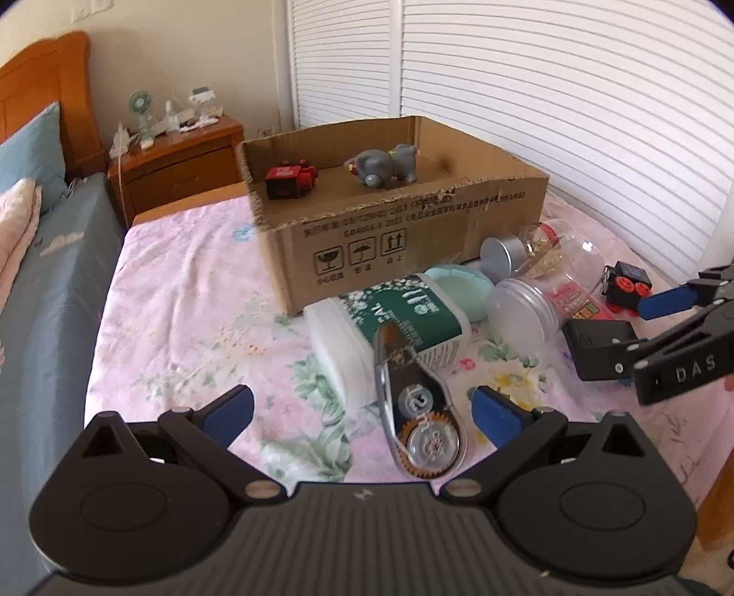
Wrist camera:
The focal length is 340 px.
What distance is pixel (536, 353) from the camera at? ~8.6 in
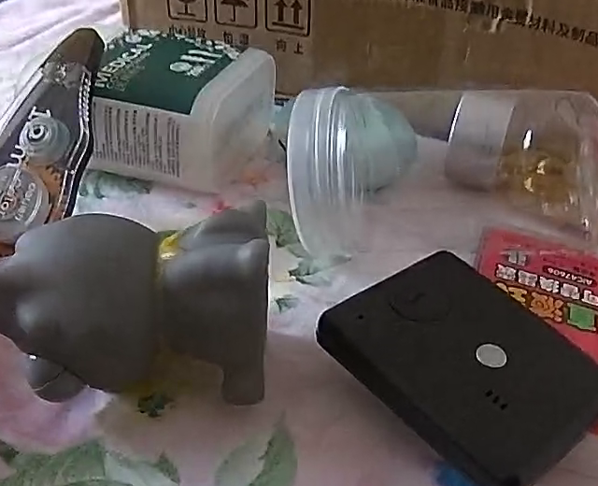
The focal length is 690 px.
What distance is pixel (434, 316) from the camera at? ~7.0 in
